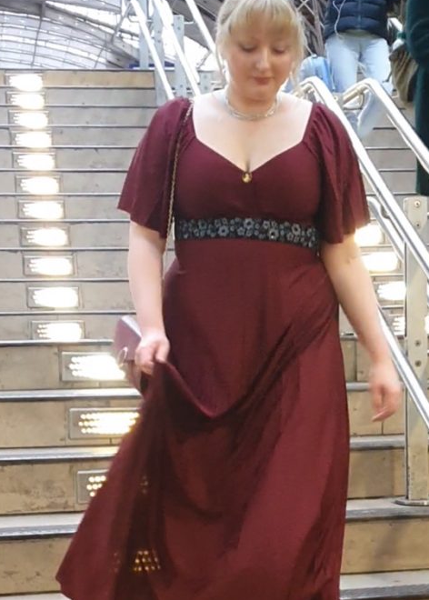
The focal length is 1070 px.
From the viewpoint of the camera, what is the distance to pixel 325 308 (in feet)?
6.77

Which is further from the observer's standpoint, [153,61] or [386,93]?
[153,61]

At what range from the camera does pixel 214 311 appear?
2031 mm

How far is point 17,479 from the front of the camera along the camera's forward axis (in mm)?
2929

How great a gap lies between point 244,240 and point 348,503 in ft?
3.95

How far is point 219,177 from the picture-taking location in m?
2.01

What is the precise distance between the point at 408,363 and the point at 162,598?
3.73ft

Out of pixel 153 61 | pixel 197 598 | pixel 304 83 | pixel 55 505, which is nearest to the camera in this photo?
pixel 197 598

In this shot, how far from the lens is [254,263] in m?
2.03

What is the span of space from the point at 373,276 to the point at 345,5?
142cm

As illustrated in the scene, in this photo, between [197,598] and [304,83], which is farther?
[304,83]

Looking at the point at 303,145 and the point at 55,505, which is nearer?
the point at 303,145

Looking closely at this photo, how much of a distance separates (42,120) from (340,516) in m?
4.68

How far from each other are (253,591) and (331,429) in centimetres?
34

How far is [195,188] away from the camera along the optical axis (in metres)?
2.03

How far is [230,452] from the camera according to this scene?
202cm

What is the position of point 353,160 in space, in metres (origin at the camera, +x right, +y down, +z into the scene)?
(0.27, -0.27, 2.09)

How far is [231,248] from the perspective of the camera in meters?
2.03

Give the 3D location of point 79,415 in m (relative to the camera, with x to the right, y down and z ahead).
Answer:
(-0.40, 0.34, 3.20)

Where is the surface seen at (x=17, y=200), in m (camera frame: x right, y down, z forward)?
(-0.97, -0.49, 5.36)

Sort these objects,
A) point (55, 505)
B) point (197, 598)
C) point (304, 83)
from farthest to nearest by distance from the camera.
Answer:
point (304, 83) > point (55, 505) > point (197, 598)

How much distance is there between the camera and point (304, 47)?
6.49 ft

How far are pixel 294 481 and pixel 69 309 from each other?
2578 mm
